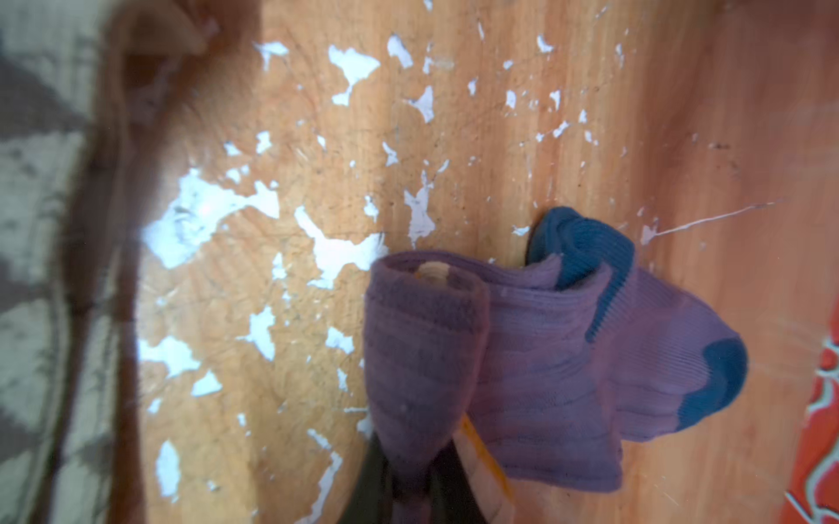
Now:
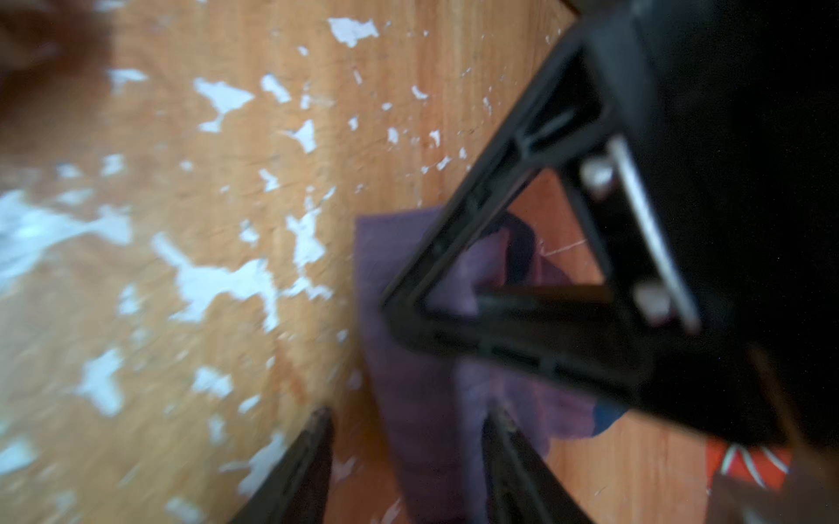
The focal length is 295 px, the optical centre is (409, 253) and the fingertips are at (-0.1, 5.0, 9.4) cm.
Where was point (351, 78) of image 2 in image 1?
[474, 33]
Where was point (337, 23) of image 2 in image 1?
out of view
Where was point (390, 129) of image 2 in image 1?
[508, 92]
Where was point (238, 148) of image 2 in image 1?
[365, 121]
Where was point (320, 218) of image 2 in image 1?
[433, 192]
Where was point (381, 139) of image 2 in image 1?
[499, 103]
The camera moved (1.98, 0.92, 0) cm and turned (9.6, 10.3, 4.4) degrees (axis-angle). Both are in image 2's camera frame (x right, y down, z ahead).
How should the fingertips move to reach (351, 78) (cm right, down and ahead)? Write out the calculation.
Match in image 1: (474, 33)
Lens distortion: small
Without the rotation = (474, 33) rotated by (-9.6, -10.3, -4.4) degrees = (403, 103)
Parallax in x = 403 − 351 = 52 px
Pixels from centre = 403 − 409 = -6 px
Depth = (focal length × move right − pixels from centre × move ahead) / parallax = (295 × 1.98 − (-6) × 0) / 52 = (584.1 − 0) / 52 = 584.1 / 52 = 11.2 cm
Right of the camera ≈ -2.2 cm
Down from the camera ≈ -6.2 cm
Offset = (right, down, depth) − fingertips = (-2.2, -6.2, 11.2) − (-0.1, 5.0, 9.4) = (-2.1, -11.2, 1.8) cm
Between the fingers? no
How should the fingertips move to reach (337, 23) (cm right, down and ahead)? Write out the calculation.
Match in image 1: out of view, so can't triangulate
Depth by eye ≈ 10.7 cm
Right of the camera ≈ -2.6 cm
Down from the camera ≈ -7.8 cm
Offset = (right, down, depth) − fingertips = (-2.6, -7.8, 10.7) − (-0.1, 5.0, 9.4) = (-2.5, -12.8, 1.3) cm
Between the fingers? no
